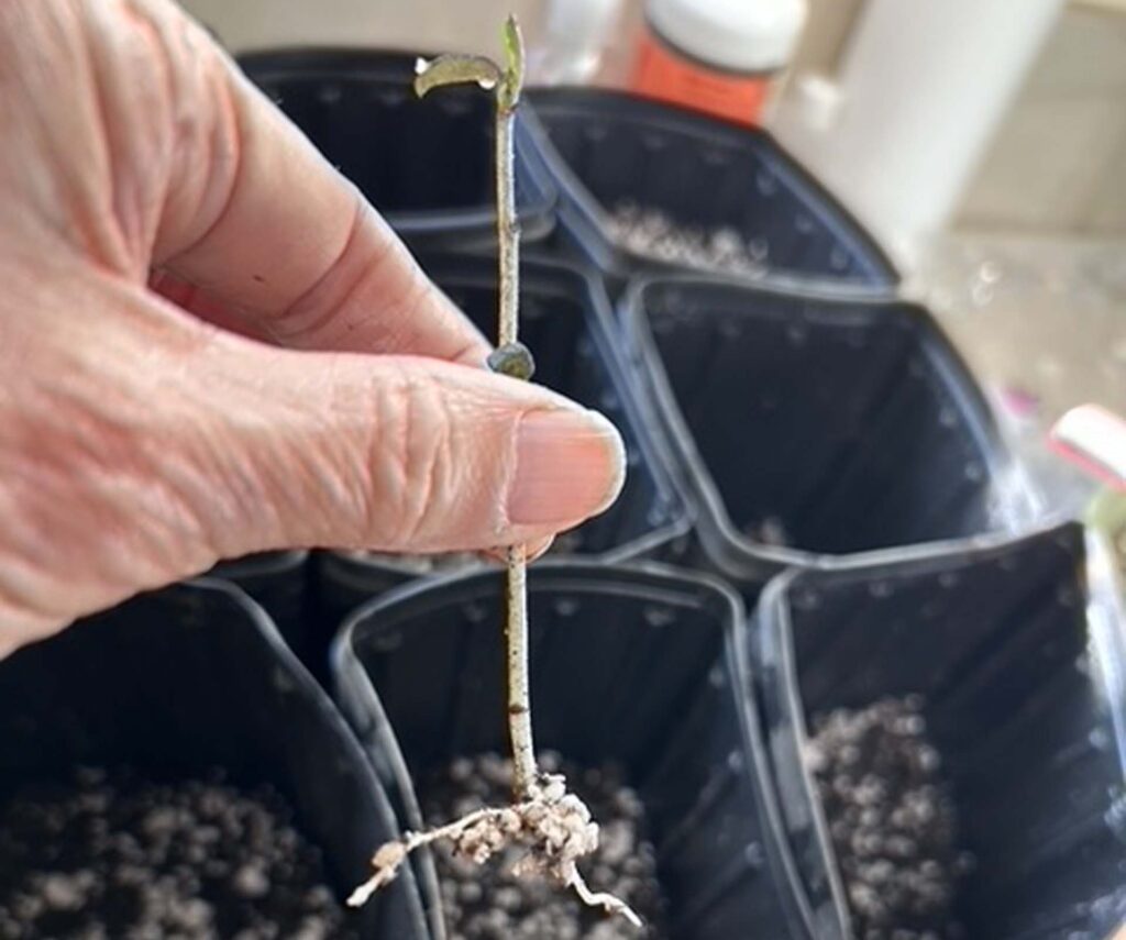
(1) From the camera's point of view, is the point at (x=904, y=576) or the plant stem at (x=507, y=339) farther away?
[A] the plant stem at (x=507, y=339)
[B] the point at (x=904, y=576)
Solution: [B] the point at (x=904, y=576)
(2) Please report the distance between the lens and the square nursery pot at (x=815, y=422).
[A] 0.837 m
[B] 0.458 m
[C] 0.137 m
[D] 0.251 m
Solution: [B] 0.458 m
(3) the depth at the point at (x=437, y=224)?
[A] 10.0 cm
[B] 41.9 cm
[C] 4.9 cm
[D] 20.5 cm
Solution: [B] 41.9 cm
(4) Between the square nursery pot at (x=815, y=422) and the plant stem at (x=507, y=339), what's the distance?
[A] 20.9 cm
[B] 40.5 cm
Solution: [A] 20.9 cm
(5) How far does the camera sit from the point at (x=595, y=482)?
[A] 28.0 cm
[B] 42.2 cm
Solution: [A] 28.0 cm
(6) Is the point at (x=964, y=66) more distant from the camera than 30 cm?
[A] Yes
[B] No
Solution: [A] Yes
